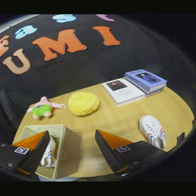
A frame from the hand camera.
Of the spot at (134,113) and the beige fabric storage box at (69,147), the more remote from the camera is the spot at (134,113).
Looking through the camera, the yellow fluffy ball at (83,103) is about 39 cm away.
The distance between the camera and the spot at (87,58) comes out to 65 cm.
